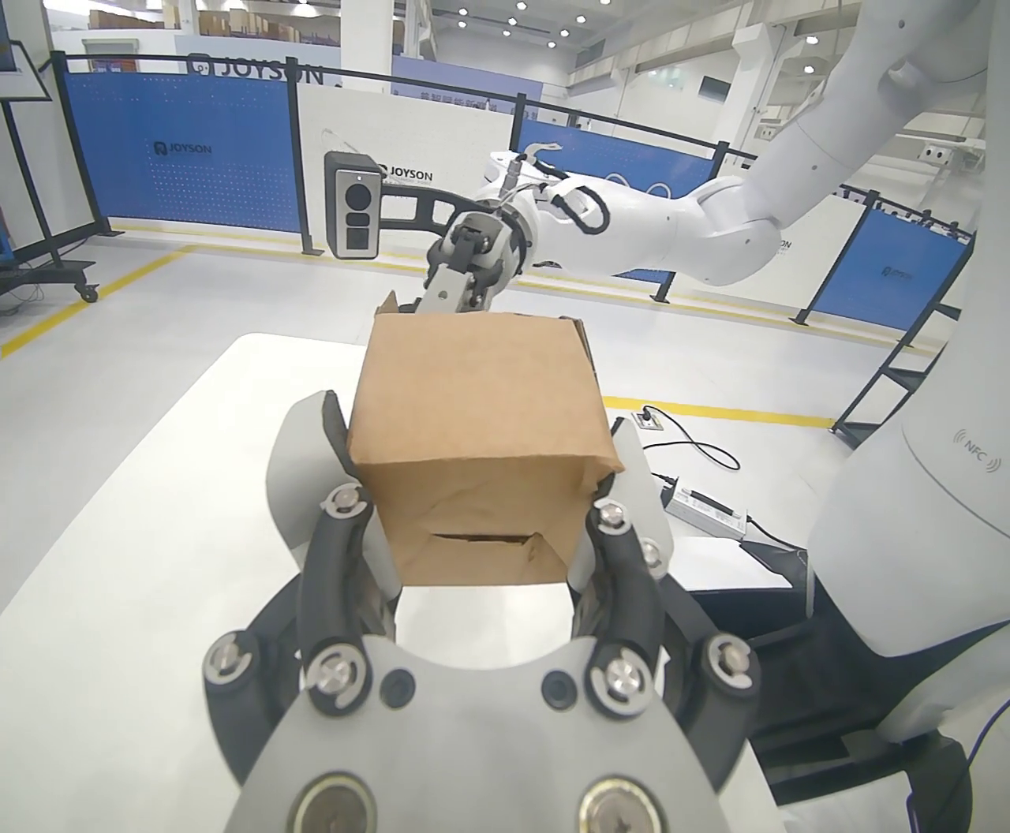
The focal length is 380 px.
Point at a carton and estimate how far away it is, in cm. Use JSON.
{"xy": [473, 394], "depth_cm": 11.2}
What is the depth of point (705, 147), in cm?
286.4
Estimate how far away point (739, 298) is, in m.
3.364
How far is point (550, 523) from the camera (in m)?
0.116
